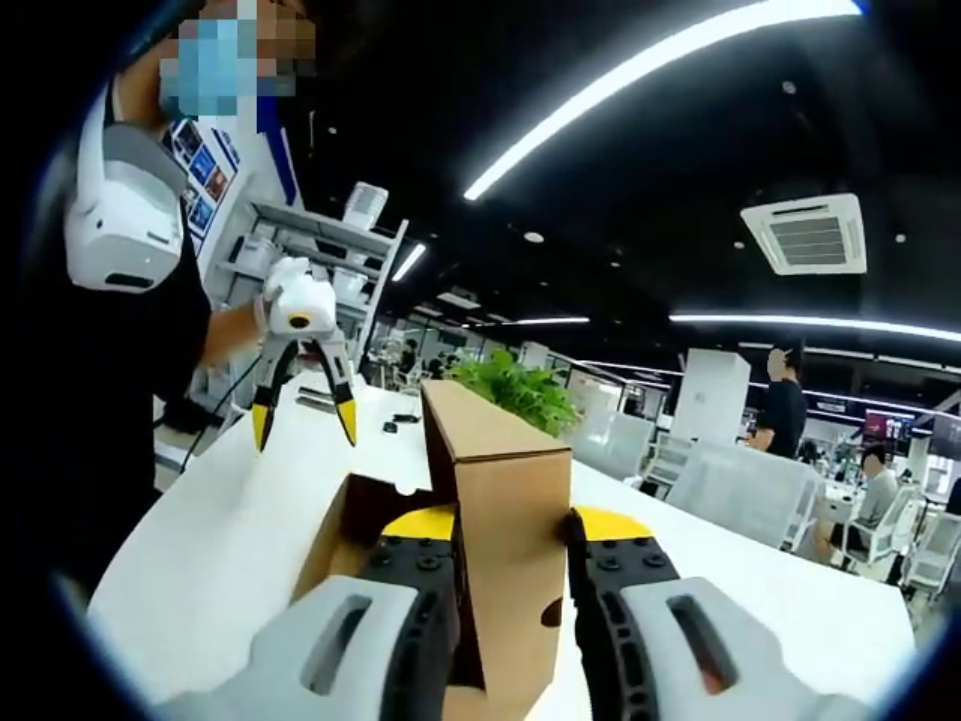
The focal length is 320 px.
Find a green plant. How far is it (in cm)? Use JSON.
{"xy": [529, 394], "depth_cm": 78.6}
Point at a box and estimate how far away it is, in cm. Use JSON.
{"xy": [496, 466], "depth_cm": 9.8}
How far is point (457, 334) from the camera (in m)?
5.22
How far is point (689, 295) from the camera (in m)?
3.35
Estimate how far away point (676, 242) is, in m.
2.54
